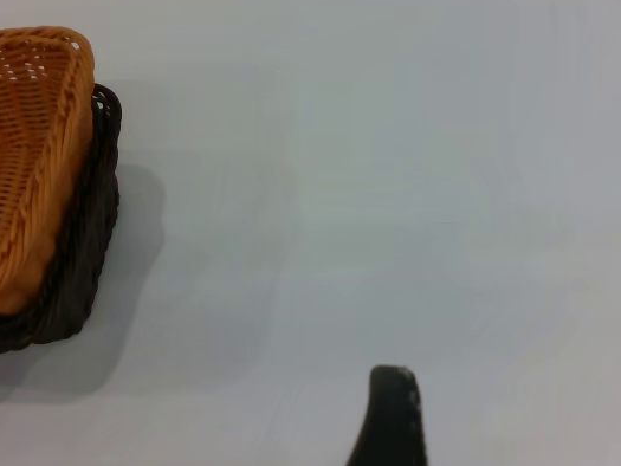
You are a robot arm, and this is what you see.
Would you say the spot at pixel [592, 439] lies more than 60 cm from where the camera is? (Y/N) N
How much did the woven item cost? I can't tell its price from the photo.
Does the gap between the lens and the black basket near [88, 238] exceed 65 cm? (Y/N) N
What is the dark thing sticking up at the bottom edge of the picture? It looks like a finger of the gripper that the camera is mounted on.
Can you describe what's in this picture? An orange-brown woven basket and a black woven one beneath it sit partly in view on a plain, pale surface, with a dark gripper tip poking in from the bottom edge.
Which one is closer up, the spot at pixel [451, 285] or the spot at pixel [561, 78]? spot at pixel [451, 285]
